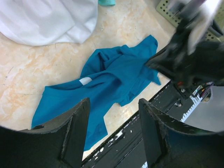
Q1. Would the gripper still be short of the shirt at <115, 73> after advancing 3 inches in the direction it points? (Y/N)
A1. Y

